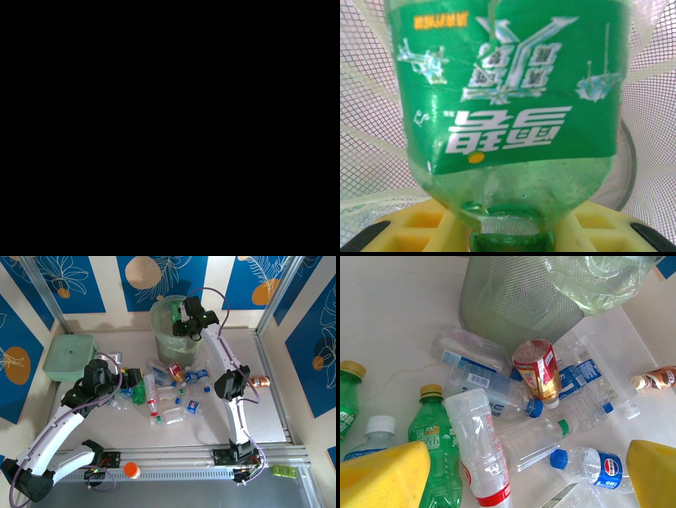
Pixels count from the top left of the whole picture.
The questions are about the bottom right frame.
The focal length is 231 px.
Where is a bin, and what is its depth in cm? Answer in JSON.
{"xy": [512, 292], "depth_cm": 31.7}
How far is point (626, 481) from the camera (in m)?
0.38
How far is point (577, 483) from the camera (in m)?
0.36
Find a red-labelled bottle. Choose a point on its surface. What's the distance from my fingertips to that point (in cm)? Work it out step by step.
Where the fingertips would meet: at (527, 453), depth ≈ 9.4 cm
Red-labelled bottle: at (538, 371), depth ≈ 34.7 cm
Ahead = object depth − fingertip depth = 34.7 − 9.4 = 25.3 cm
Right of the fingertips ≈ 1.9 cm
Down from the fingertips ≈ -3.0 cm
Total distance = √(ahead² + right² + down²) = √(25.3² + 1.9² + (-3.0)²) = 25.5 cm
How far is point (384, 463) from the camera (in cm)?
7.2
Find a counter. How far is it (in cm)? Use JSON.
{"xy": [389, 302], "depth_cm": 40.2}
